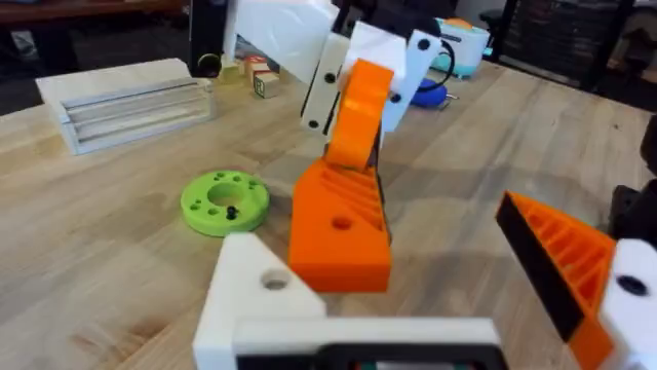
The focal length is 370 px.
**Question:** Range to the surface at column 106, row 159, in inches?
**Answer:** About 17.4in from the camera.

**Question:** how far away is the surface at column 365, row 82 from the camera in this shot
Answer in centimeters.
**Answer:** The depth is 17.4cm.

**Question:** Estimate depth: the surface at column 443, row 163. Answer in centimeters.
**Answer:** The depth is 52.4cm.

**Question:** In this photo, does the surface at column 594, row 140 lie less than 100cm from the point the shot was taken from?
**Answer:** yes

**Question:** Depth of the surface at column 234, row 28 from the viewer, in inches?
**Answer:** Maybe 11.9in.

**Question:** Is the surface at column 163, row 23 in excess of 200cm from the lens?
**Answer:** yes

